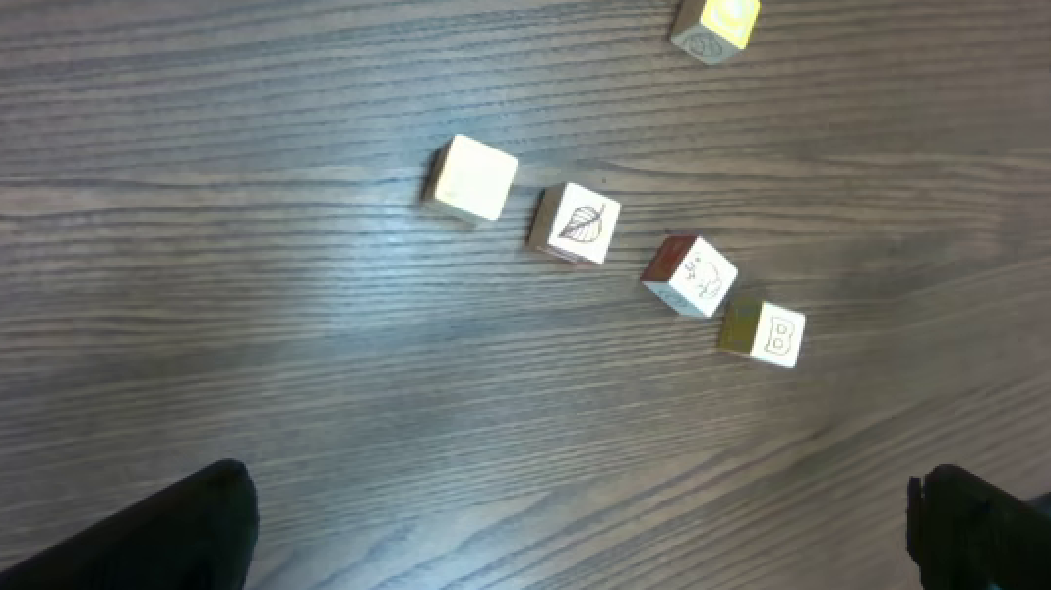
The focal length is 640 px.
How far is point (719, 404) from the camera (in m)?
0.359
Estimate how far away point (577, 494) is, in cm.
32.6
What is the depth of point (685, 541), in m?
0.351
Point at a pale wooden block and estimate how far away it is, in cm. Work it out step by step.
Location: (687, 276)
Edges: (658, 254), (723, 297)
Size in pixels = √((723 - 658)² + (297 - 254)²) = 78 px
Actual size ≈ 4.0 cm
Distance from the camera = focal length × actual size / size in pixels = 640 × 4.0 / 78 = 32.8 cm
